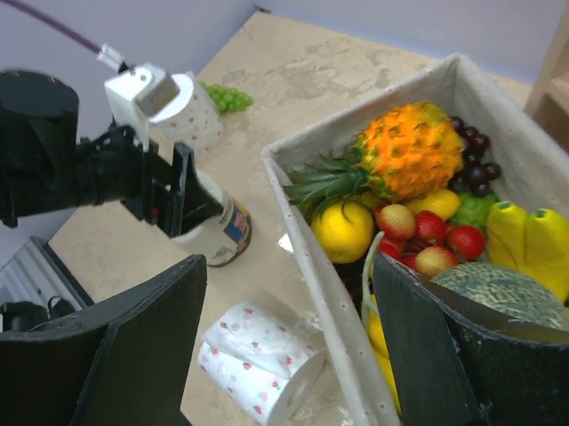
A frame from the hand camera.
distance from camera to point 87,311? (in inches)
Roughly 3.4 in
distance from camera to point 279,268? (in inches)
Roughly 21.0 in
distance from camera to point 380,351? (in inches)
Roughly 14.2 in
